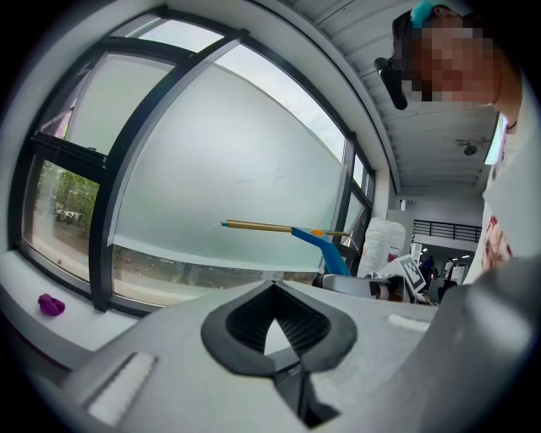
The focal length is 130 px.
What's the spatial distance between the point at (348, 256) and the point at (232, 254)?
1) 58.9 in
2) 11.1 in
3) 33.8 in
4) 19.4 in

1

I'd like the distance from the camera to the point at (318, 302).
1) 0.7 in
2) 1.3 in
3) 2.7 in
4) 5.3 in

3

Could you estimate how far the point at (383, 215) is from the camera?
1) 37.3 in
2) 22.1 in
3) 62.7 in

3

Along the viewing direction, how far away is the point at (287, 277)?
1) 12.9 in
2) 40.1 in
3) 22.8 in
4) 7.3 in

2

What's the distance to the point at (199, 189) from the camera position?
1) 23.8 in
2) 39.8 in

1

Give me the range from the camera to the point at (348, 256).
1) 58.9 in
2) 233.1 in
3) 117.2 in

1

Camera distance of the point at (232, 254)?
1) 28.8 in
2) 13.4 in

1

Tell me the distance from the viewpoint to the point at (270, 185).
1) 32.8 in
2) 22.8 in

1

